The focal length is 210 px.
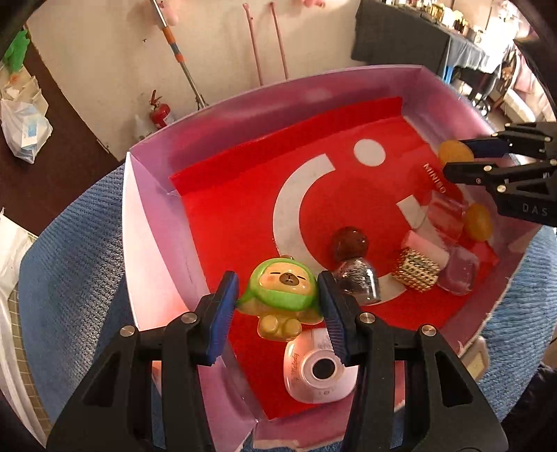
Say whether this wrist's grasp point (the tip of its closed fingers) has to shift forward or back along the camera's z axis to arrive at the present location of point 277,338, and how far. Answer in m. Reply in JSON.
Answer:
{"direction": "back", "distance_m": 0.037}

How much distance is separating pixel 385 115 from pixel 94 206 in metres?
0.361

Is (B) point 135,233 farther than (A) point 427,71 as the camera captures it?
No

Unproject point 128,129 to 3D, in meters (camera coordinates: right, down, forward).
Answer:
(-0.902, -0.567, 0.989)

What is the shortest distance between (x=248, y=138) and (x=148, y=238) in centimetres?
11.1

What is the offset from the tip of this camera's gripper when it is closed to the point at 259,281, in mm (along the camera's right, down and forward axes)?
(-8, -4, -24)

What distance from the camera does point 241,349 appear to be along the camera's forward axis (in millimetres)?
131

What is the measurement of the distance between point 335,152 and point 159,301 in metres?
0.185

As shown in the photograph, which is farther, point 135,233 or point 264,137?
point 264,137

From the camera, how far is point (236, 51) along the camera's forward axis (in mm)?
891

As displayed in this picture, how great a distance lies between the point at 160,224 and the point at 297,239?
105 millimetres

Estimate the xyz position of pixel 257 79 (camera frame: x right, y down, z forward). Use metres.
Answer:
(-0.119, -0.874, 1.107)

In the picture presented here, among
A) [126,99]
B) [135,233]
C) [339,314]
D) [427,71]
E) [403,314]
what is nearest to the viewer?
[339,314]

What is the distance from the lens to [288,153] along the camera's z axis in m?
0.190

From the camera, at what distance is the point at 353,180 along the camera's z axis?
0.177 m

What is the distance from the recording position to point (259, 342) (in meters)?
0.132

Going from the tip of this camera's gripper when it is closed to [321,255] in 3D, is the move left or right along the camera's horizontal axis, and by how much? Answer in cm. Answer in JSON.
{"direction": "right", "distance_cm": 3.3}

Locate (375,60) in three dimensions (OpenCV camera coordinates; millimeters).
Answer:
(656, -1078, 1013)

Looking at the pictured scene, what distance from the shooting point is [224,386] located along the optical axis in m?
0.110

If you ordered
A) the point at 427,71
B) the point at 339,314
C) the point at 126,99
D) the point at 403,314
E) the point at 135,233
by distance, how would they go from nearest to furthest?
1. the point at 339,314
2. the point at 135,233
3. the point at 403,314
4. the point at 427,71
5. the point at 126,99

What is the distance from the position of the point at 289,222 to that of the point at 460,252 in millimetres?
145

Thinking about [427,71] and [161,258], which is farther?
[427,71]

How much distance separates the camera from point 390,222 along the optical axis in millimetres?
160

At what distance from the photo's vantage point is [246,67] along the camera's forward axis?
100.8 cm

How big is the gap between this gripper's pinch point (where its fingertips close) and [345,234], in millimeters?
54

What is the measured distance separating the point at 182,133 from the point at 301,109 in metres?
0.100

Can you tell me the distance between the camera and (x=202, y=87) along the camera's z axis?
1011 mm
